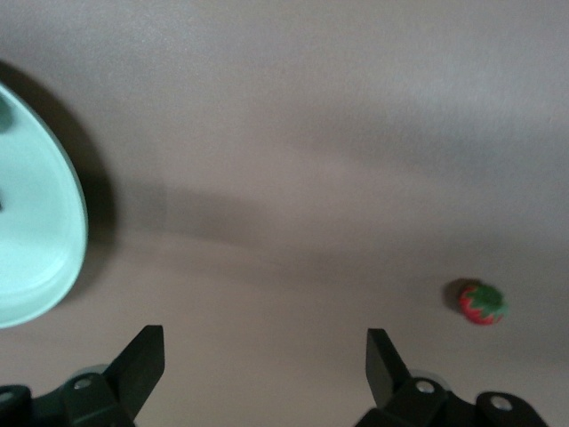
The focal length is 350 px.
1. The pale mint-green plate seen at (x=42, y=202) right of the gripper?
no
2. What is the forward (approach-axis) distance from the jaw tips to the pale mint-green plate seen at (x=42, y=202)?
82 millimetres
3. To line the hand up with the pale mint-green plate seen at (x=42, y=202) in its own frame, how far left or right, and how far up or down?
left: 163 millimetres, up: 66 millimetres
